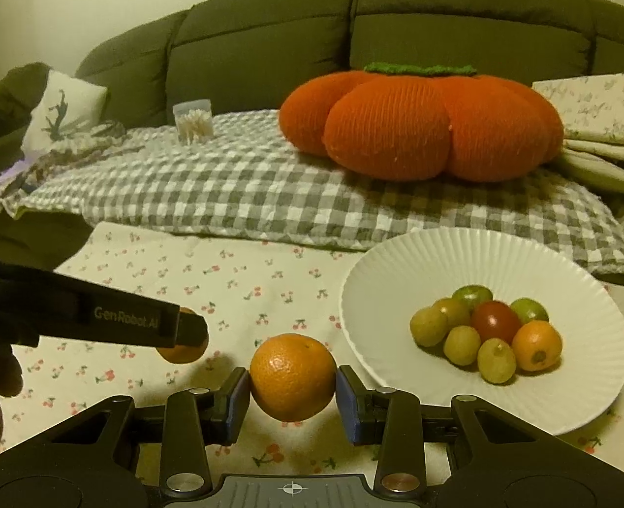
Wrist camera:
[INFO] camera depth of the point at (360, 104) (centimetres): 34.0
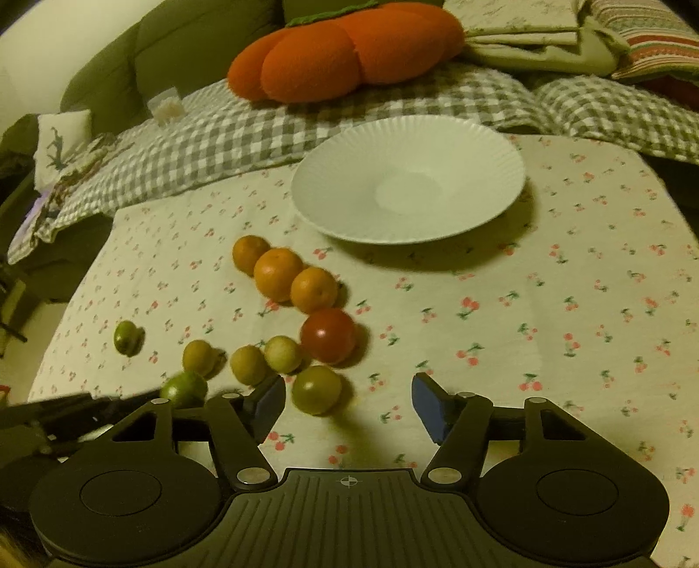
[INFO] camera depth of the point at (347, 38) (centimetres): 29.5
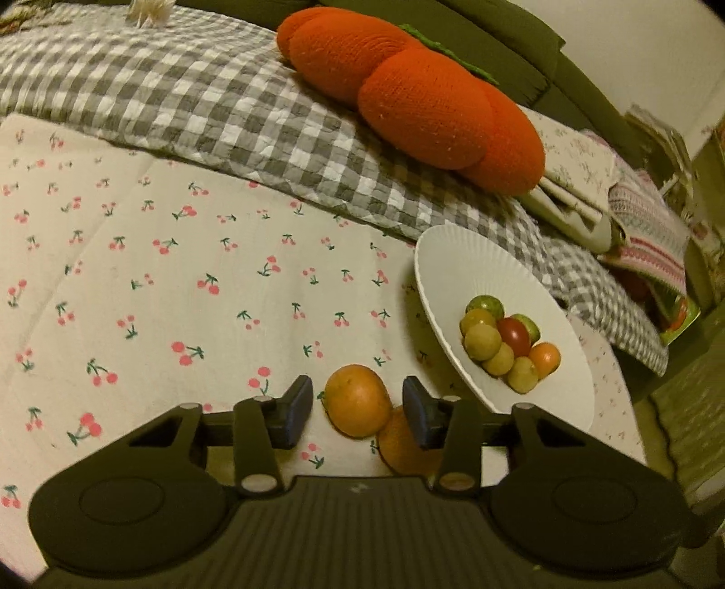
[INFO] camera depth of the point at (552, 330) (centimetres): 30.3
